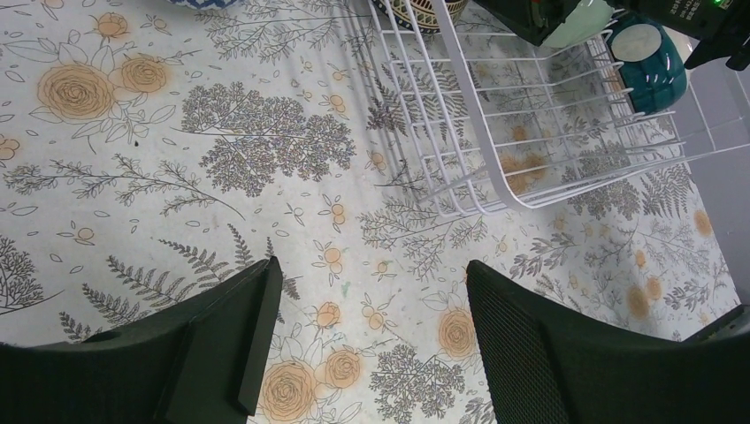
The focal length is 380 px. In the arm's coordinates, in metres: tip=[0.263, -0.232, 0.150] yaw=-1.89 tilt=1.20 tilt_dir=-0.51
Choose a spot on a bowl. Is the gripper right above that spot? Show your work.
Bowl: at (641, 44)
Spot straight below the gripper: (286, 291)
Offset right in the picture: about 0.317 m
Offset up in the picture: about 0.252 m
Picture right, in the arm's axes = (cos(yaw), sin(yaw)) = (cos(-1.89), sin(-1.89)) = (-0.314, -0.949)
Picture up, in the arm's axes = (-sin(yaw), cos(yaw)) = (0.949, -0.314)
Move = offset right * picture right + offset up * picture up = 0.317 * (-0.314, -0.949) + 0.252 * (0.949, -0.314) = (0.140, -0.380) m
New position = tip + move = (0.263, -0.232) + (0.140, -0.380) = (0.403, -0.612) m
Length of the move = sqrt(0.140^2 + (-0.380)^2) = 0.405 m
Lined up (within 0.02 m)? 0.405 >= 0.02, so no
